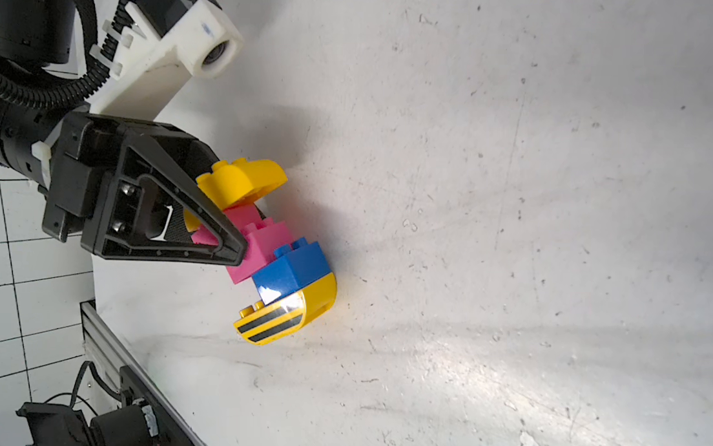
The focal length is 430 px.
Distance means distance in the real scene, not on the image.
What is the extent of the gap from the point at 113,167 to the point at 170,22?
0.257 feet

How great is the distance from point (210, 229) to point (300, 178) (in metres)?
0.065

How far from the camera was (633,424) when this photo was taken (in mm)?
157

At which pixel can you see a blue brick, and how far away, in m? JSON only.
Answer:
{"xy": [292, 271], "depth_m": 0.236}

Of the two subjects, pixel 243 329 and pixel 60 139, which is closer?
pixel 60 139

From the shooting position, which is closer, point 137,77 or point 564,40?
point 564,40

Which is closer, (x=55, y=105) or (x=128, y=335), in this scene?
(x=55, y=105)

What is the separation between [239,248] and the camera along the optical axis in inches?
9.67

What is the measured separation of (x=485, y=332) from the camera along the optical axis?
0.640ft

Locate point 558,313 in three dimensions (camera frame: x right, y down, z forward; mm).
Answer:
(79, 34, 174)

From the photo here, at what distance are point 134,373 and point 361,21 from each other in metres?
0.497

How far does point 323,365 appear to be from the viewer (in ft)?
0.892

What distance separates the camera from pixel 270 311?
0.819 feet

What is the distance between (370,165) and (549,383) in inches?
5.08

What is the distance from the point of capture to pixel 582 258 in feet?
0.553

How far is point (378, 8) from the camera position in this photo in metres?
0.228

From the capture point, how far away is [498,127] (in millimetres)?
189

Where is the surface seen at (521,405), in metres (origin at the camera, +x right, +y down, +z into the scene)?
(0.071, 0.074, 0.185)
